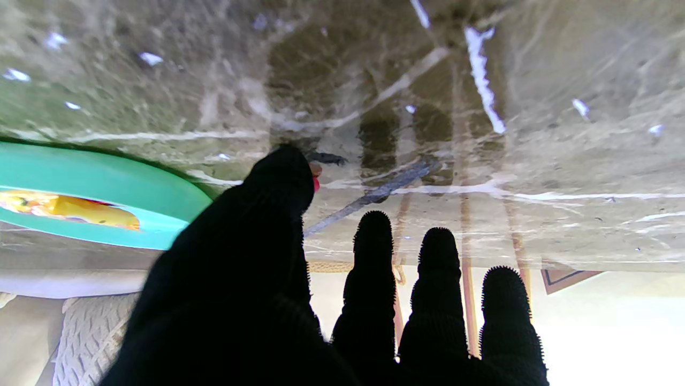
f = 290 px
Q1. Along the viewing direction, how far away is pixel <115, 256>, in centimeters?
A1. Somewhere near 48.2 cm.

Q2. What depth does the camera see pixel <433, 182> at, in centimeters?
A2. Depth: 13.1 cm.

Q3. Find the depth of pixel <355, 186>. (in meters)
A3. 0.142 m or so.

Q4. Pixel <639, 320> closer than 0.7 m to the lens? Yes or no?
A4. yes

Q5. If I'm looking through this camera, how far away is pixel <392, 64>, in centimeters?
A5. Estimated at 7.1 cm.

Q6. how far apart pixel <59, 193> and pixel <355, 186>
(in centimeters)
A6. I'd say 11.5 cm.

